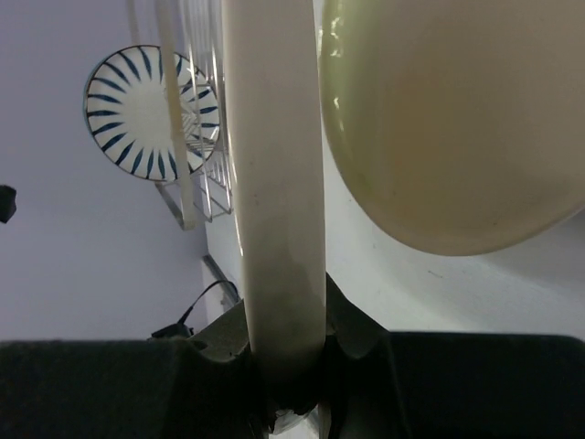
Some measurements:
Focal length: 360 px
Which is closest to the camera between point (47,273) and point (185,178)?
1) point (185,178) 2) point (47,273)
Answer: 1
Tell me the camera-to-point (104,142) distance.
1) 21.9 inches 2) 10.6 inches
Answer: 1
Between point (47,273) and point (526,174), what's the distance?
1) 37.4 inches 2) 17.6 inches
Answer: 1
